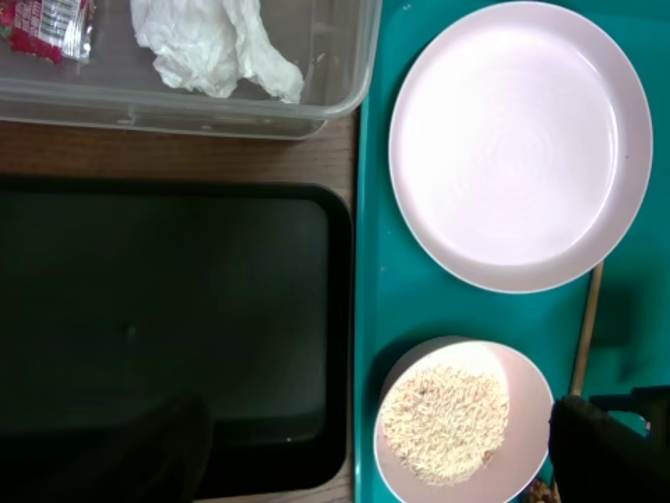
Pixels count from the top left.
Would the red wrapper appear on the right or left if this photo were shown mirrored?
right
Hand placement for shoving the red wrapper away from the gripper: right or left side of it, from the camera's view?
right
